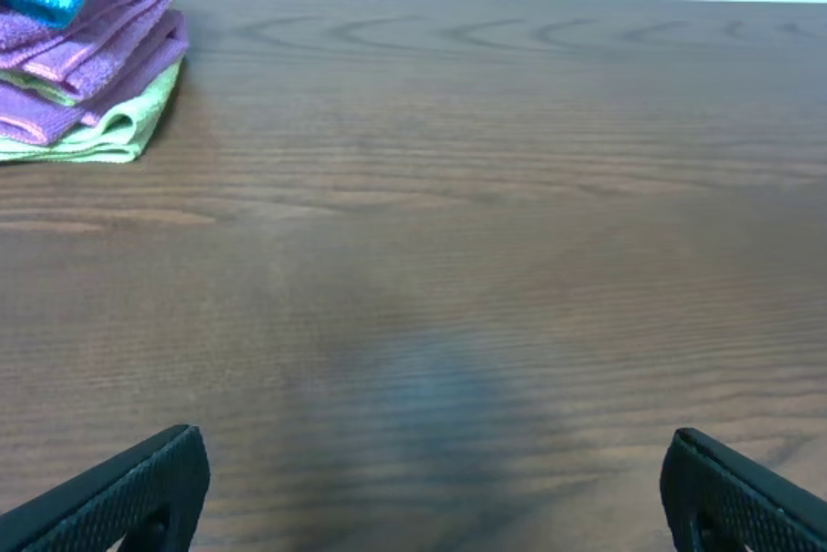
<question>Please report the up or down distance, in the wrist camera image, between the gripper's pointing line and the cloth seen at x=112, y=143.</question>
<answer>The up/down move of the end effector in its own frame that lines it up with the cloth seen at x=112, y=143 is 1.1 centimeters up.</answer>
<question>How far is the cloth seen at x=112, y=143 laterally from where the fingertips are?</question>
<answer>The side offset from the fingertips to the cloth seen at x=112, y=143 works out to 20.0 centimeters to the left.</answer>
<question>Along the direction of approach, how far does the cloth seen at x=112, y=143 lie ahead of the tips?</question>
<answer>Along the tool axis, the cloth seen at x=112, y=143 sits beyond the tool tip by 24.4 centimeters.</answer>
